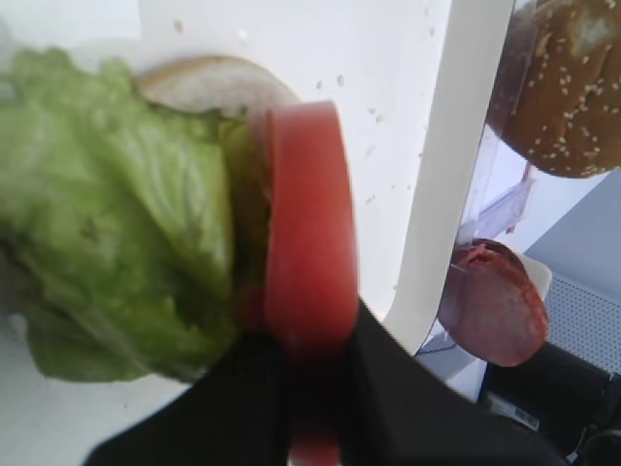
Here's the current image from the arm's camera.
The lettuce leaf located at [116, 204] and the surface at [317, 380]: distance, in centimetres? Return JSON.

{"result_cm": 5.0}

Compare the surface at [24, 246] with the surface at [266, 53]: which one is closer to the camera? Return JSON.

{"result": "surface at [24, 246]"}

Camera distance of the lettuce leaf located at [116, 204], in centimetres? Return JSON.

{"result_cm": 8.7}

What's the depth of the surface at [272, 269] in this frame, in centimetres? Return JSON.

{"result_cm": 8.5}

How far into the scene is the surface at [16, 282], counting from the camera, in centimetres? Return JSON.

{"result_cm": 9.8}

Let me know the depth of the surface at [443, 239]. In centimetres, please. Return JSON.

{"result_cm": 25.5}

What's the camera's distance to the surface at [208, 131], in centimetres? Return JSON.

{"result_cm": 9.9}

